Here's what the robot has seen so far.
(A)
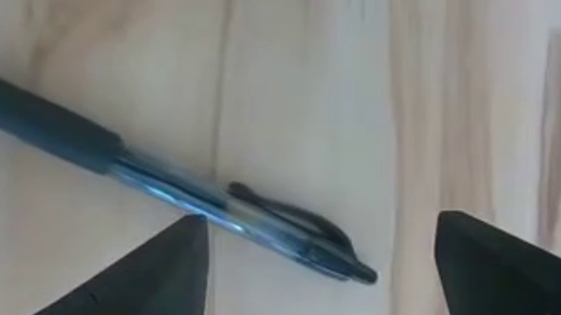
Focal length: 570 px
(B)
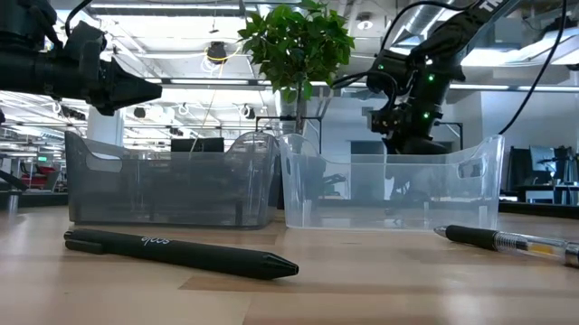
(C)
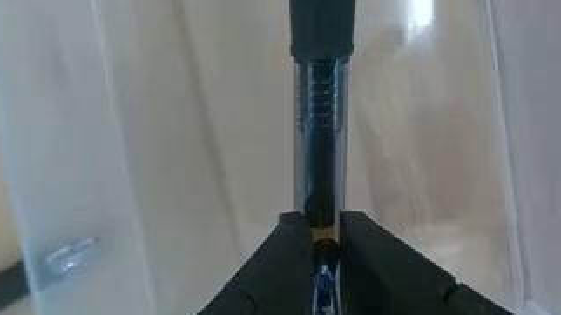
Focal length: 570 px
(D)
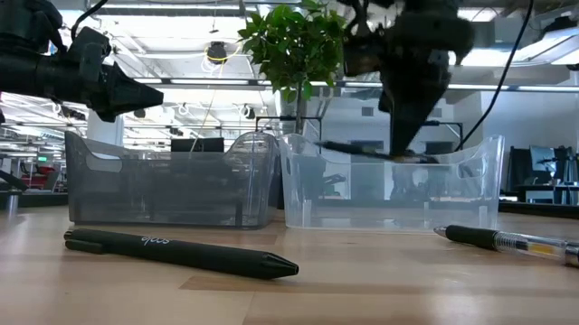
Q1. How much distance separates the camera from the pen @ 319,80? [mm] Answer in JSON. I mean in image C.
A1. {"result_mm": 97}

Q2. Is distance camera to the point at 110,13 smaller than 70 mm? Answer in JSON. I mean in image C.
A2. {"result": false}

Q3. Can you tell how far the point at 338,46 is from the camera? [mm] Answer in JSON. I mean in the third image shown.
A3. {"result_mm": 95}

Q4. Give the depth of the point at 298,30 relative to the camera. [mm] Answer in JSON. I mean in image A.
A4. {"result_mm": 163}

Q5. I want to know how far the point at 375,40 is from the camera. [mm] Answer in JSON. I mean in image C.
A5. {"result_mm": 173}

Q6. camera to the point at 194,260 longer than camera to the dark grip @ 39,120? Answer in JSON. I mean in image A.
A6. {"result": false}

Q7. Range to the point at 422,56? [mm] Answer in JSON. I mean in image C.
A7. {"result_mm": 173}

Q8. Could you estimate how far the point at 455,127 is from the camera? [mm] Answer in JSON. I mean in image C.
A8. {"result_mm": 176}

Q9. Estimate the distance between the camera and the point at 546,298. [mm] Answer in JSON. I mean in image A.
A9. {"result_mm": 73}

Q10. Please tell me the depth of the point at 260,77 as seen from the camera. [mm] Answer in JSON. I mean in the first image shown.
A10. {"result_mm": 160}

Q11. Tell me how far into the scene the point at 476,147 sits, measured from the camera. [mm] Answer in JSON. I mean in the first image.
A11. {"result_mm": 195}

